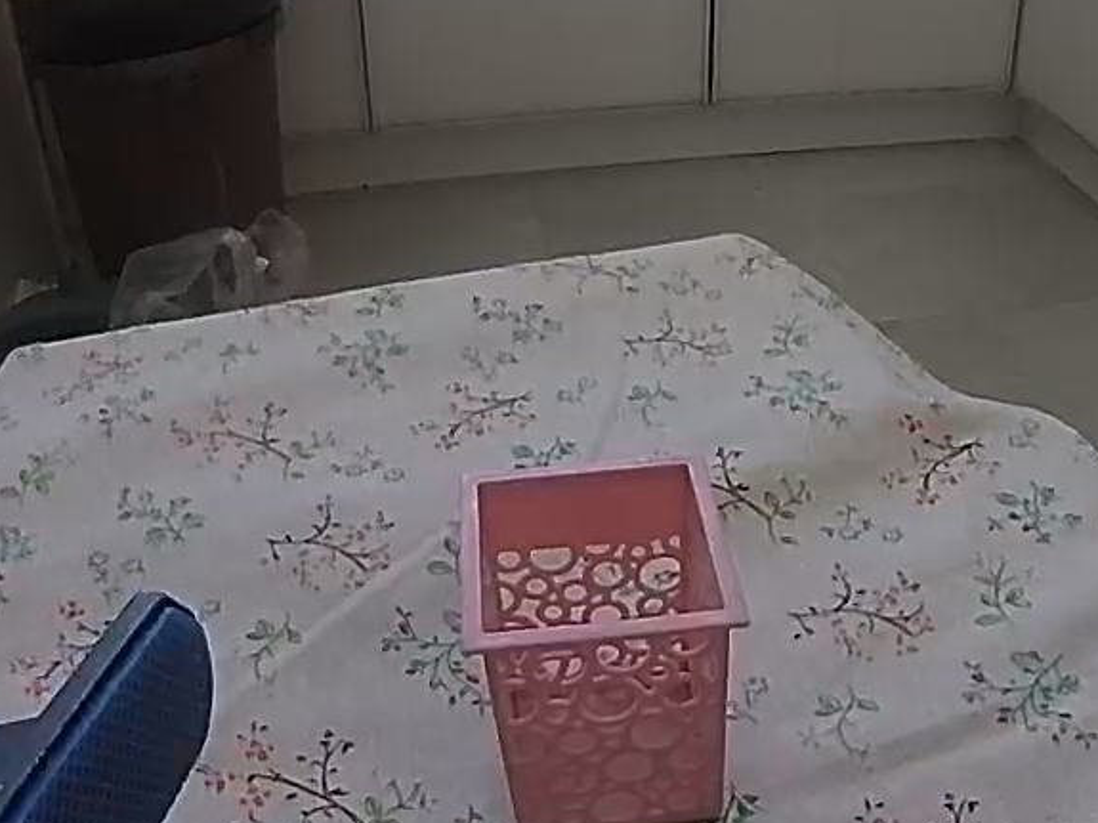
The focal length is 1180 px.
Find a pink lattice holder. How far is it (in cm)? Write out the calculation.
Pixel: (592, 707)
Opposite edges: (480, 659), (731, 635)
Apparent size = √((731 - 480)² + (659 - 635)²) = 252 px
True size ≈ 6.9 cm
Distance = focal length × true size / apparent size = 1180 × 6.9 / 252 = 32.3 cm
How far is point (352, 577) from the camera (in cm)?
44.6
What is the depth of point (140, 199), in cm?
102.1
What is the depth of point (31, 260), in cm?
114.9
